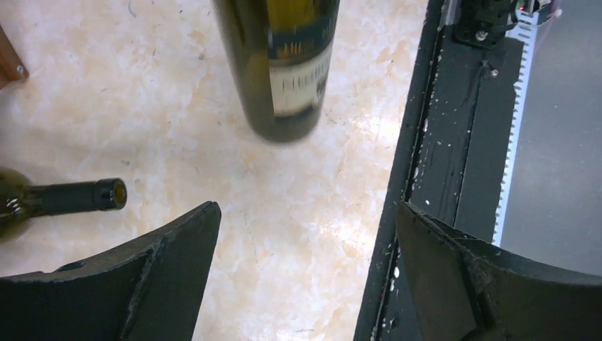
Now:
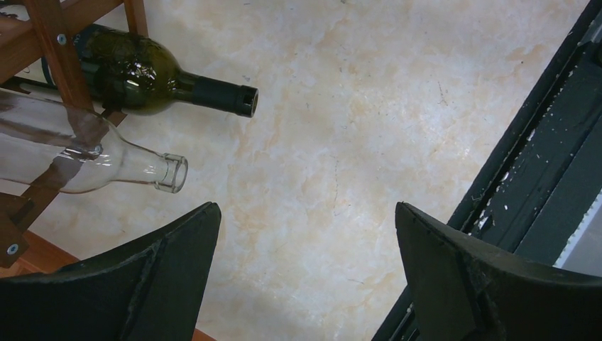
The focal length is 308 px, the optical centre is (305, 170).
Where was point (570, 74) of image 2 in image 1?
[439, 58]
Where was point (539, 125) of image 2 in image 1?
[430, 113]
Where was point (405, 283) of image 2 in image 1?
[356, 313]
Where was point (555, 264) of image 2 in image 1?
[494, 240]
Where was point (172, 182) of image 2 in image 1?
hidden
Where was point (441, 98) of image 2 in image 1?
[328, 118]
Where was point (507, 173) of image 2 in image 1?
[416, 169]
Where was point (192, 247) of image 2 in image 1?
on the gripper
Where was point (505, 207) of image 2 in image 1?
[427, 202]
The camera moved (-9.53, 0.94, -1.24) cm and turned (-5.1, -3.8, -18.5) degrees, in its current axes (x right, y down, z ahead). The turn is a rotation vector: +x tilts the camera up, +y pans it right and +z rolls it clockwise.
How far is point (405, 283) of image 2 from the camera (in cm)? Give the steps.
In image 1: (356, 313)
Lens distortion: small
Corrected for the turn = (356, 313) rotated by (5.1, 3.8, 18.5) degrees = (332, 294)
Disparity in x = 332 − 405 = -73 px
Pixels from centre = 332 − 305 = 27 px
Depth = (focal length × move right − pixels from centre × move ahead) / disparity = (308 × (-9.53) − 27 × (-1.24)) / (-73) = (-2935.24 − (-33.48)) / (-73) = -2901.76 / (-73) = 39.8 cm
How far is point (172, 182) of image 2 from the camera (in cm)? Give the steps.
In image 1: hidden, so can't triangulate
Depth by eye ≈ 23.3 cm
